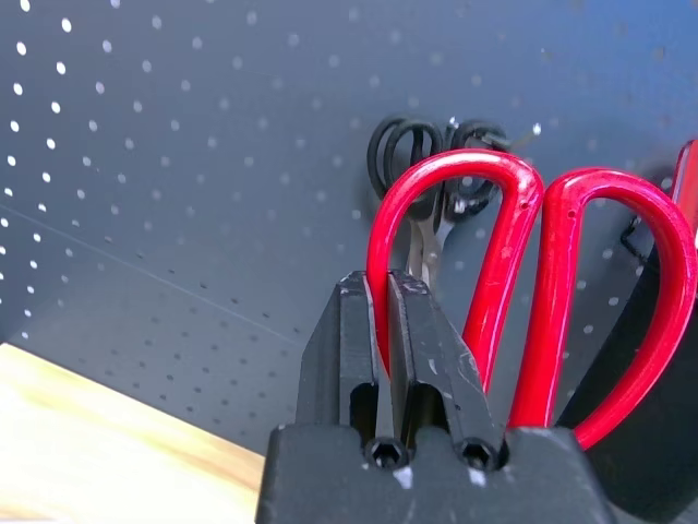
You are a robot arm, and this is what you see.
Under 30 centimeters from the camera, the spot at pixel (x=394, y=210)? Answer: yes
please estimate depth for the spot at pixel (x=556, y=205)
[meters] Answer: 0.110 meters
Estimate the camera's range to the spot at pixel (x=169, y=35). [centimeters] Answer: 23.3 centimeters
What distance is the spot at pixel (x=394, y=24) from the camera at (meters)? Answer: 0.218 meters
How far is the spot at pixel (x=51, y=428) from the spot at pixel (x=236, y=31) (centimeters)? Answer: 30.1 centimeters
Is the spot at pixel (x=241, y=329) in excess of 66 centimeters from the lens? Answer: no
